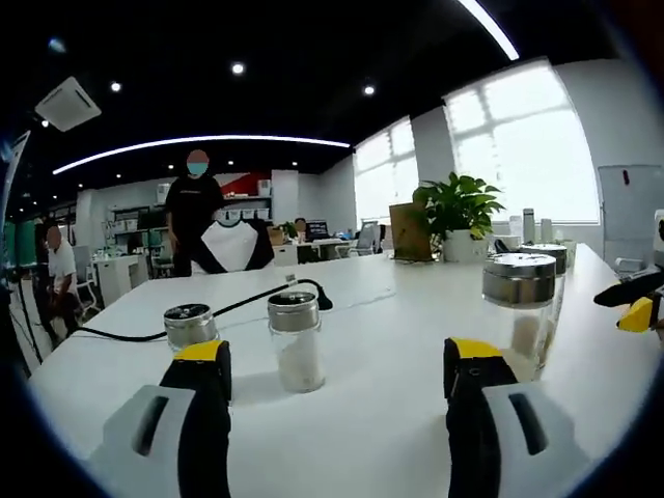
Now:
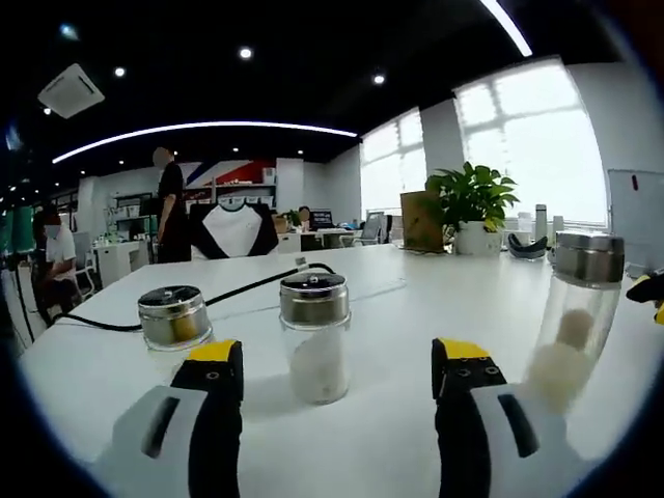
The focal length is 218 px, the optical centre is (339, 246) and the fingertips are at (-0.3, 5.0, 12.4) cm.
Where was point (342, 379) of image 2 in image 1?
[318, 372]
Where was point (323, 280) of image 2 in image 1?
[298, 298]
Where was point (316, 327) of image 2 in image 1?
[295, 332]
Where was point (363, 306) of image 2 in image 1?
[359, 312]
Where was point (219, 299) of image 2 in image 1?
[223, 311]
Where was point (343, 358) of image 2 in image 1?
[318, 356]
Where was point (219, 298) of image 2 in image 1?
[223, 310]
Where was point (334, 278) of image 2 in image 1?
[308, 297]
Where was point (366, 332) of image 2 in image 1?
[361, 335]
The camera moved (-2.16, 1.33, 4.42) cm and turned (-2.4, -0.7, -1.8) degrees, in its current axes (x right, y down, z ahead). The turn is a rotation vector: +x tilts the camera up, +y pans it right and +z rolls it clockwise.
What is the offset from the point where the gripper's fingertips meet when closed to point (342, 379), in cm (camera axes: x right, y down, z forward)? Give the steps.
Same point in image 1: (318, 372)
Lens distortion: too large to triangulate
Depth ≈ 13.0 cm
Right of the camera ≈ 0.2 cm
Down from the camera ≈ 9.2 cm
From the fingertips = (right, down, depth) - fingertips = (0.2, 9.2, 13.0) - (-0.3, 5.0, 12.4) = (0.5, 4.2, 0.6) cm
Would the fingertips close on that exact spot? no
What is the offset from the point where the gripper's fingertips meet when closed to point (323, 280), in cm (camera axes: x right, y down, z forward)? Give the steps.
Same point in image 1: (298, 298)
Lens distortion: too large to triangulate
Depth ≈ 13.3 cm
Right of the camera = (x - centre x) * depth / focal length = (323 - 339) * 13.3 / 218 = -1.0 cm
Down from the camera = (y - centre y) * depth / focal length = (280 - 246) * 13.3 / 218 = 2.1 cm
From the fingertips = (right, down, depth) - fingertips = (-1.0, 2.1, 13.3) - (-0.3, 5.0, 12.4) = (-0.7, -2.9, 0.9) cm
Would the fingertips close on that exact spot? no
